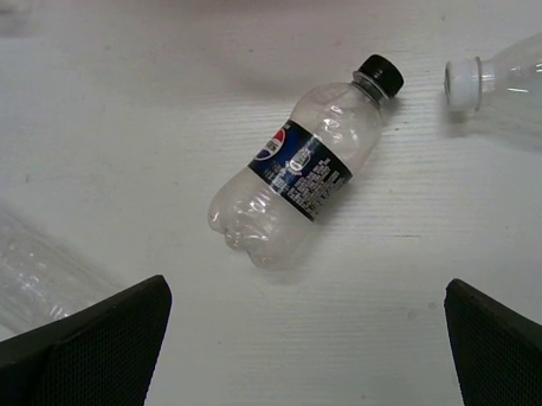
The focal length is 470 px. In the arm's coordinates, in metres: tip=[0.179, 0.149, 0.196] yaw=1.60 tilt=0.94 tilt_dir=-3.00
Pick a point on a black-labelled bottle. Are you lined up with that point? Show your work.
Black-labelled bottle: at (263, 212)
Going straight down, the gripper lands at: (354, 272)
Gap right in the picture ≈ -0.052 m
Gap up in the picture ≈ 0.038 m
Picture right, in the arm's axes = (cos(yaw), sin(yaw)) = (cos(1.60), sin(1.60)) = (-0.029, 1.000)
Picture up, in the arm's axes = (-sin(yaw), cos(yaw)) = (-1.000, -0.029)
Move = gap right × picture right + gap up × picture up = -0.052 × (-0.029, 1.000) + 0.038 × (-1.000, -0.029) = (-0.036, -0.053) m
Goal = tip + move = (0.179, 0.149) + (-0.036, -0.053) = (0.143, 0.096) m
Distance to move = √((-0.036)² + (-0.053)²) = 0.064 m
Lined up (within 0.02 m)? 0.064 ≥ 0.02, so no
